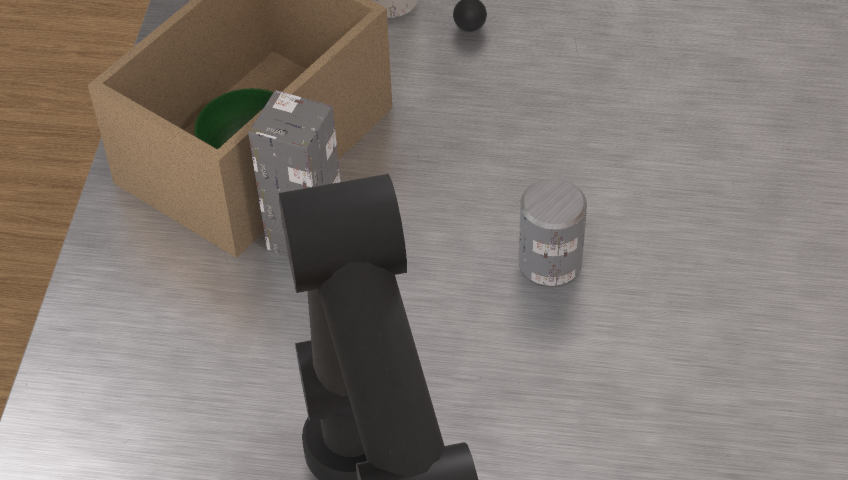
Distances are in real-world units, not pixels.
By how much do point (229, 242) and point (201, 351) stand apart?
0.142 m

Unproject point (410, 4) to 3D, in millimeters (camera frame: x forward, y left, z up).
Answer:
(2132, 18, 312)

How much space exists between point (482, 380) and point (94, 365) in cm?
43.4

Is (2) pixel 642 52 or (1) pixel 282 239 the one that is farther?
(2) pixel 642 52

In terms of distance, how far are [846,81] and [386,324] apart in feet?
3.376

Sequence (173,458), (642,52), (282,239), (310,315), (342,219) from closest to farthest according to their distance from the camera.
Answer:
(342,219) < (310,315) < (173,458) < (282,239) < (642,52)

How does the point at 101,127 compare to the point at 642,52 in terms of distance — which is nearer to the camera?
the point at 101,127

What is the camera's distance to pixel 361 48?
1900mm

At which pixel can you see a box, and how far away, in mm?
(291, 155), 1737 mm

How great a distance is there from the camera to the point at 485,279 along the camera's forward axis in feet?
6.097

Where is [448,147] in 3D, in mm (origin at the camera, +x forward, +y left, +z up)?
(1991, -30, 115)

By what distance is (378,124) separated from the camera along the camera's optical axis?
201.9 cm

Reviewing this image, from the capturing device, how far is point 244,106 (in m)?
1.999

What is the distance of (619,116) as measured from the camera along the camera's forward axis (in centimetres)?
201.7

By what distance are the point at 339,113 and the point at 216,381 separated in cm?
36.7

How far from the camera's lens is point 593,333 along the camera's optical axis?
1.806m

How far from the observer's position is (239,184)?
181.6 cm

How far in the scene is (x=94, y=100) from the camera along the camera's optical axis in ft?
6.074

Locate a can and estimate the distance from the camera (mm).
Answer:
(552,231), 1769 mm
